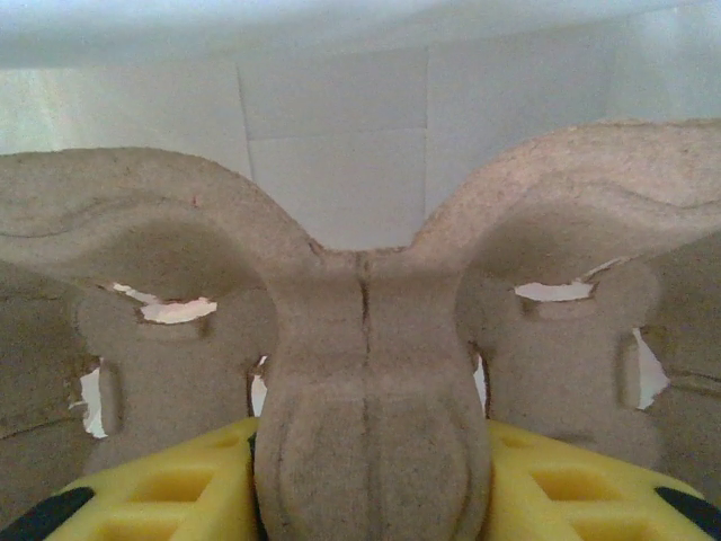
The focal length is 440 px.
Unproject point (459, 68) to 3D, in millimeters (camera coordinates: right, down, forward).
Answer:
(36, -76, 162)

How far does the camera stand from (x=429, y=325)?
0.068 m

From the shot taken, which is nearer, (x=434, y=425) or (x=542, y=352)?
(x=434, y=425)

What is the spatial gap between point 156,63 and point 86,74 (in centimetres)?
2.7

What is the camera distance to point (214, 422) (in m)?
0.099

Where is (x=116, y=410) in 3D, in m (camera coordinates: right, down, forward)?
(-0.056, 0.031, 0.100)

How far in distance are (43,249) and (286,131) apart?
0.390 feet

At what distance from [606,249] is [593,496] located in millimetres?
41

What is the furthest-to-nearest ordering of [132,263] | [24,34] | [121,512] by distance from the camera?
[24,34], [132,263], [121,512]

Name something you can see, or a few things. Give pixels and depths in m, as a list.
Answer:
- pulp cup carrier [366, 316]: 0.068 m

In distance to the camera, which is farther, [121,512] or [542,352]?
[542,352]

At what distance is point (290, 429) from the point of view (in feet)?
0.217

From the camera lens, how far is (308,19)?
6.06 inches

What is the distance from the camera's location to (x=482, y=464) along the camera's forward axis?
0.219ft

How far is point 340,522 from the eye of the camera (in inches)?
2.52

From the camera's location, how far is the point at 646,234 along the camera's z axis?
2.83 inches

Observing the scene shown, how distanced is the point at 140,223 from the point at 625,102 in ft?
0.586

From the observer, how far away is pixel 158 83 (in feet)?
0.539
